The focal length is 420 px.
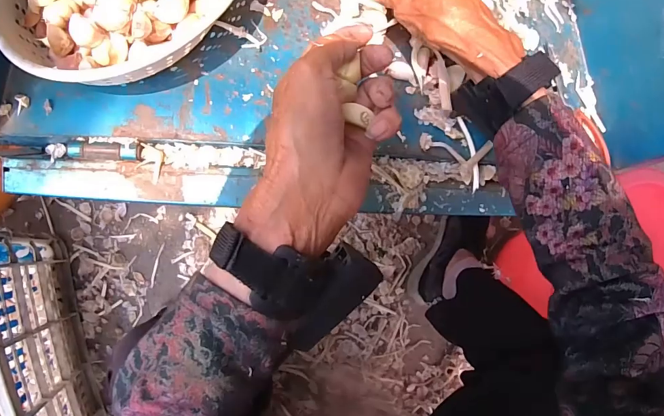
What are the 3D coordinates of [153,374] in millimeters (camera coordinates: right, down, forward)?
(-99, 94, 204)

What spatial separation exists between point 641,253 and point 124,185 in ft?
1.249

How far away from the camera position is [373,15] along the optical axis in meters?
0.345

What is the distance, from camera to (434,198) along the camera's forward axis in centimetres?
36.3

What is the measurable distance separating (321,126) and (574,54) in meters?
0.381

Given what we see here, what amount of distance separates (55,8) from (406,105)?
1.001 ft

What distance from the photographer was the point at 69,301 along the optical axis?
559 millimetres

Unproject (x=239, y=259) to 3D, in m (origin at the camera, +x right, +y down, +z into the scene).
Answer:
(-0.045, 0.026, 0.201)

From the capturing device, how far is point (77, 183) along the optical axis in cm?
29.2

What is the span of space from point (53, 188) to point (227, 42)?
0.623 ft

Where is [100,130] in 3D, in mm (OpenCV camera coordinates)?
(-181, -57, 285)

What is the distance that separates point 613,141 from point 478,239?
12.81 inches

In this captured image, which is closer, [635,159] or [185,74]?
[185,74]

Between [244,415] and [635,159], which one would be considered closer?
[244,415]

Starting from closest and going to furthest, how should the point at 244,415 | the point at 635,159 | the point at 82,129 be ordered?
1. the point at 244,415
2. the point at 82,129
3. the point at 635,159

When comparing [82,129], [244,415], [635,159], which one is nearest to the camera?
[244,415]

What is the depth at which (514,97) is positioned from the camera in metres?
0.242

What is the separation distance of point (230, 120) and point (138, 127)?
0.237ft

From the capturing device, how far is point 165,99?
11.74 inches

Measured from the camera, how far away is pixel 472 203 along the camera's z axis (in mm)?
373

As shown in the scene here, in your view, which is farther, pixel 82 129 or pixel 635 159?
pixel 635 159

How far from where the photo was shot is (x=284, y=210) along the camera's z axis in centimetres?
20.5

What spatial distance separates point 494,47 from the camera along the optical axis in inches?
9.92
